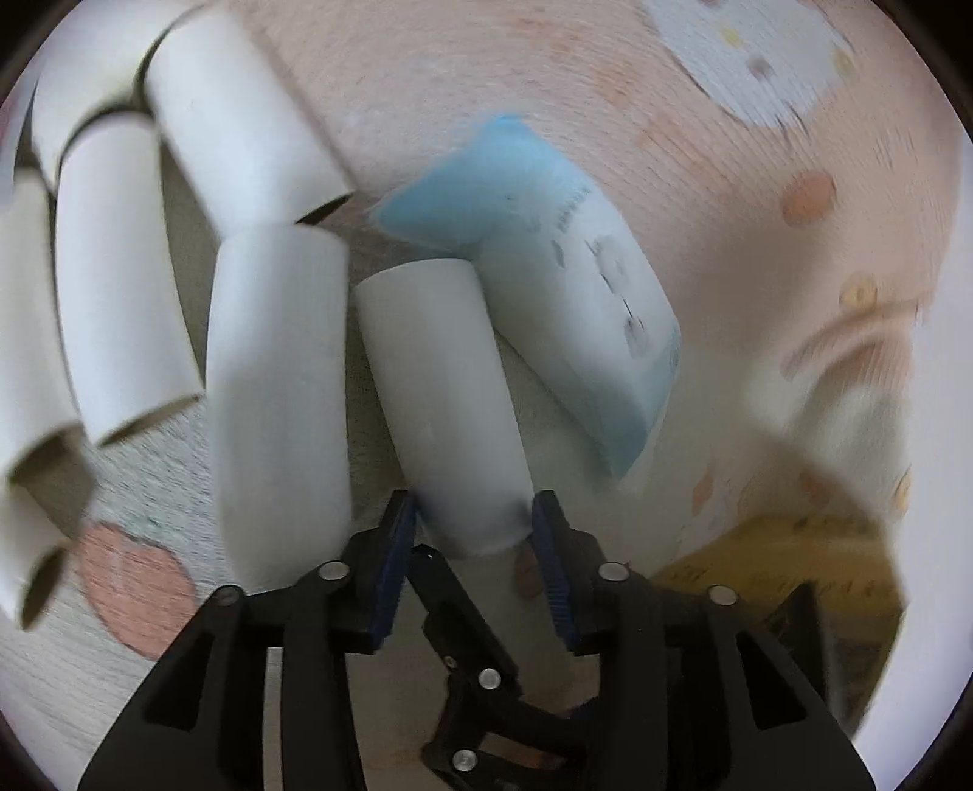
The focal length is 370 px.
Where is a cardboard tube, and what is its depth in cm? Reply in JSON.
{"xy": [441, 402], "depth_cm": 11.2}
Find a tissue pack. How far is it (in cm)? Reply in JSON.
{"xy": [584, 323], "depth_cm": 13.7}
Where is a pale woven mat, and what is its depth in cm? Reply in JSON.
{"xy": [609, 110], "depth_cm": 13.7}
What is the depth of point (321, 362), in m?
0.094
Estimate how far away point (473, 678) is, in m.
0.093
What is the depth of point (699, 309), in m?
0.269
